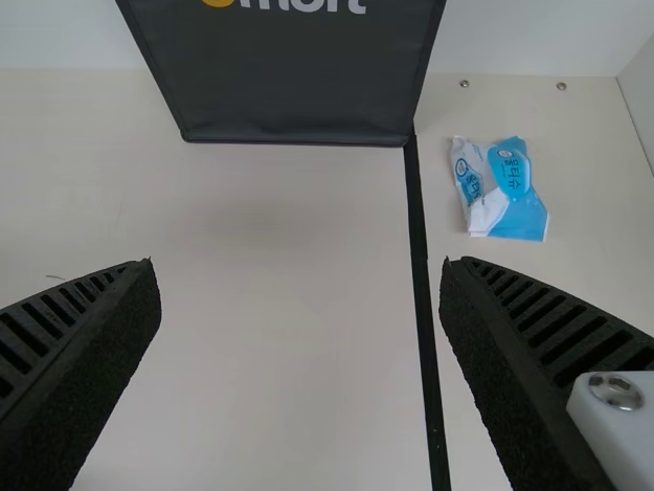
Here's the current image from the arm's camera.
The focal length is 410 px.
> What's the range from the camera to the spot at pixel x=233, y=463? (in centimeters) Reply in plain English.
The spot at pixel x=233, y=463 has a depth from the camera of 38.3 centimeters.
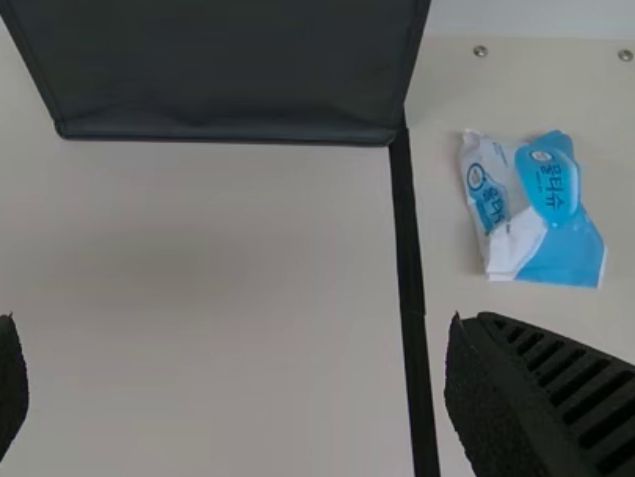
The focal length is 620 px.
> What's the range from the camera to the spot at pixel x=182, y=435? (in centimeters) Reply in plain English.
The spot at pixel x=182, y=435 has a depth from the camera of 41.6 centimeters.
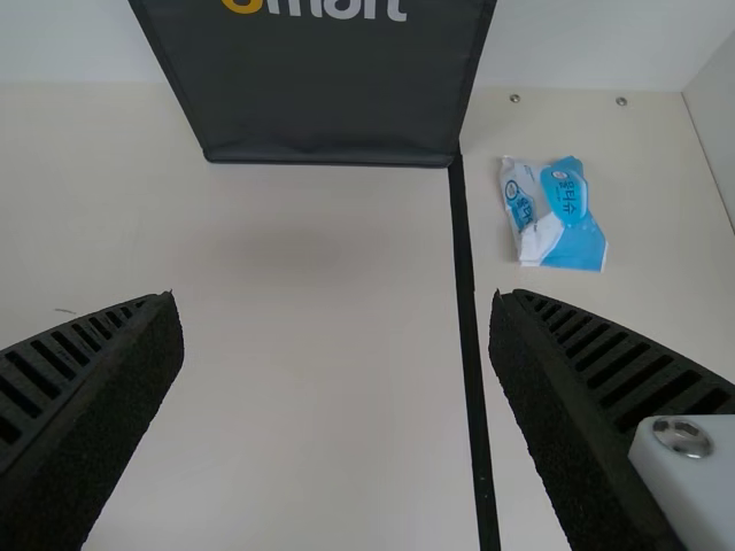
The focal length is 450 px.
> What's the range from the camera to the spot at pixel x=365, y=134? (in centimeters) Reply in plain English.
The spot at pixel x=365, y=134 has a depth from the camera of 50.1 centimeters.
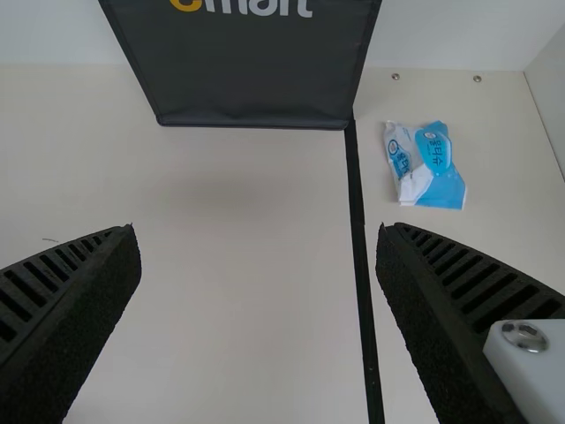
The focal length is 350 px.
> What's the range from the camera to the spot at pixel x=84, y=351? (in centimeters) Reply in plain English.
The spot at pixel x=84, y=351 has a depth from the camera of 8.0 centimeters.
